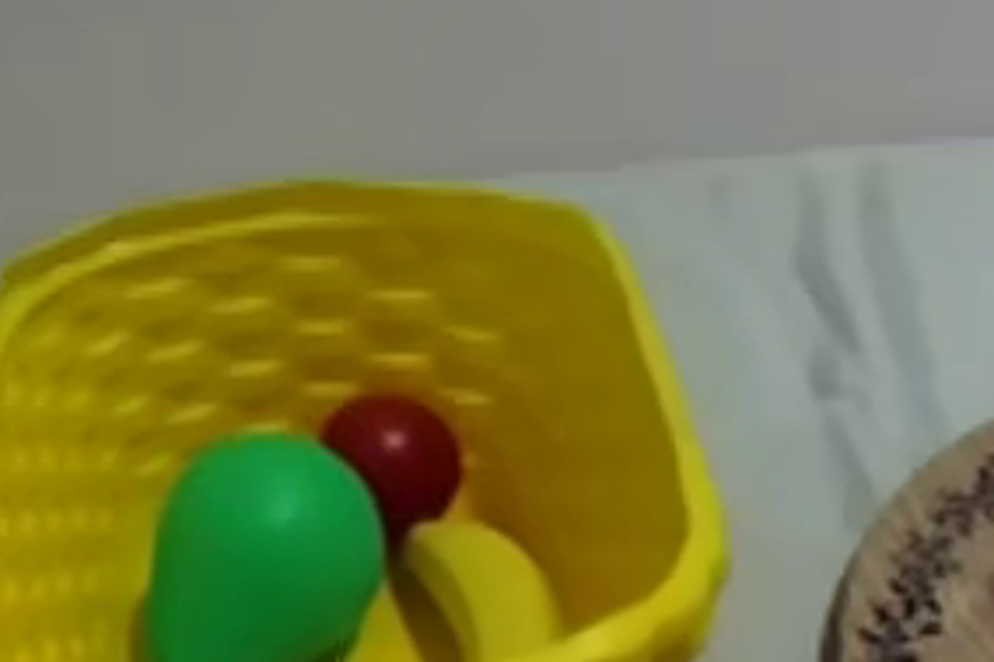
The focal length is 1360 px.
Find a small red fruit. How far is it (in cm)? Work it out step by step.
Pixel: (390, 436)
Edge pixels: (362, 397), (437, 512)
Span in the image = sqrt((437 - 362)^2 + (512 - 397)^2) = 137 px
Actual span: about 4.3 cm
Depth = focal length * actual span / span in the image = 1360 * 4.3 / 137 = 42.7 cm
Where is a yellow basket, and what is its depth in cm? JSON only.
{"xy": [229, 309], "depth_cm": 44.0}
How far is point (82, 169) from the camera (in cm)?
68.9
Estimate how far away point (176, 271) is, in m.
0.43
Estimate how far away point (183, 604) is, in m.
0.38
